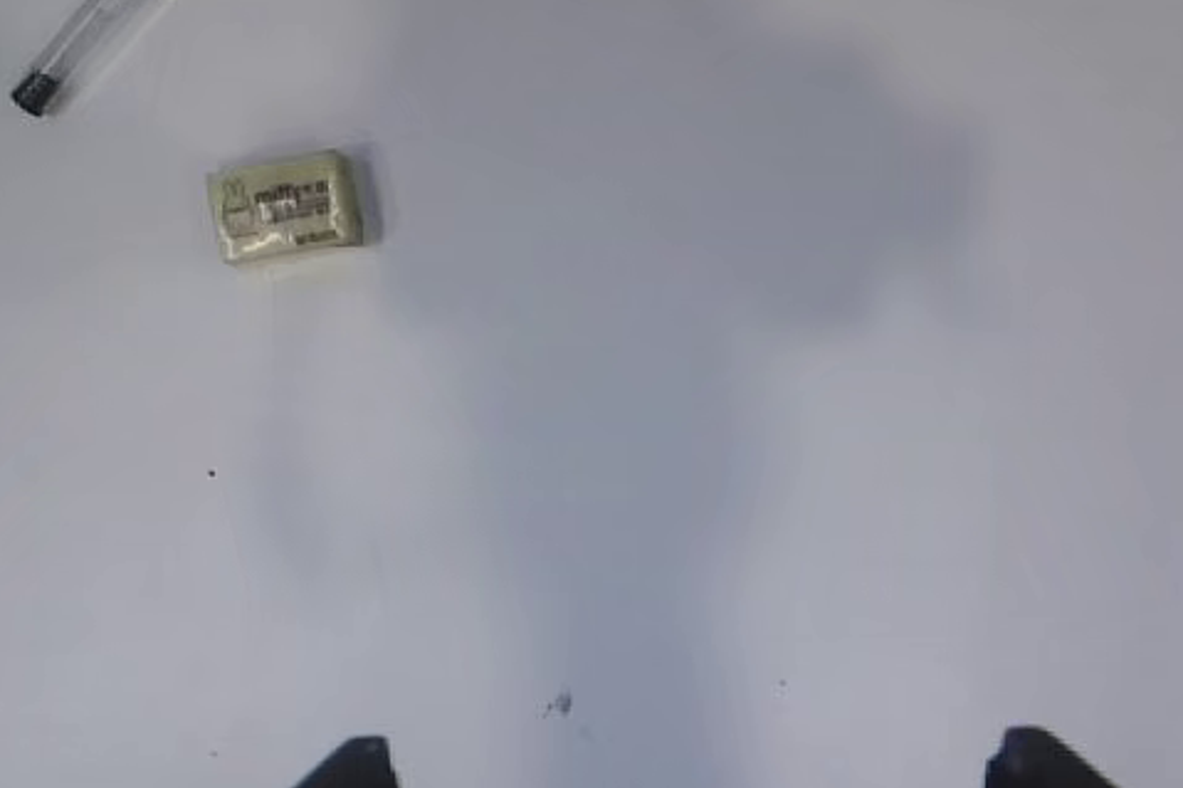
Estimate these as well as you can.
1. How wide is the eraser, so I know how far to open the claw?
23 mm
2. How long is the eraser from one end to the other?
35 mm
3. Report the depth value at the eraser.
289 mm
